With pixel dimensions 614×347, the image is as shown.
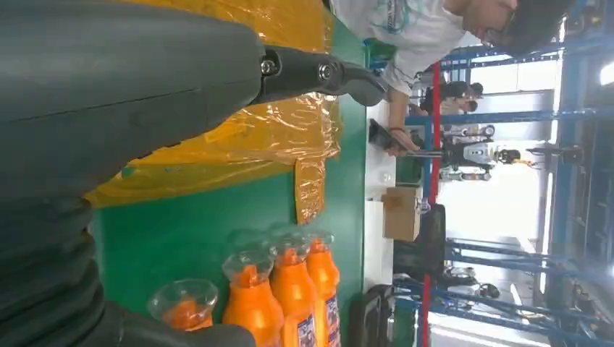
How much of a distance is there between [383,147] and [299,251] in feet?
2.45

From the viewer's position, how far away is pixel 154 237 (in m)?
0.29

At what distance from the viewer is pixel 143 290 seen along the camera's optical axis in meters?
0.28

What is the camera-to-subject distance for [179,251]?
32.3 cm

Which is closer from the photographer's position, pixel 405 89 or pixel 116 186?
pixel 116 186

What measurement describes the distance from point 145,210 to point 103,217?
0.04 m

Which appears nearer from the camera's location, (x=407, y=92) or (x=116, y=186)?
(x=116, y=186)

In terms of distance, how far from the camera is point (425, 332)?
7.554 ft

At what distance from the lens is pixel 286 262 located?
46.3 cm

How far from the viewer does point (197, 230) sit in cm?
34.4

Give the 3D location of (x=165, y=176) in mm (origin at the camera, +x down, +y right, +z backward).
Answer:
(1, -142, -301)

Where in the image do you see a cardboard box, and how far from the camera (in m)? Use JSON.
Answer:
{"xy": [400, 212], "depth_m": 1.211}

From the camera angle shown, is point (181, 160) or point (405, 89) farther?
point (405, 89)

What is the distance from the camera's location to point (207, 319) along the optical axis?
30.0 centimetres

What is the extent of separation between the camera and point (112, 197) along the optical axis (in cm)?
25.4

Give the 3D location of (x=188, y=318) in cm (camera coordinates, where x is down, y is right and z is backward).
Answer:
(13.2, -11.3, -28.4)

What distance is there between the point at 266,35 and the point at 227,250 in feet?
1.00

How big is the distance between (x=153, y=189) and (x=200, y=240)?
0.09 metres
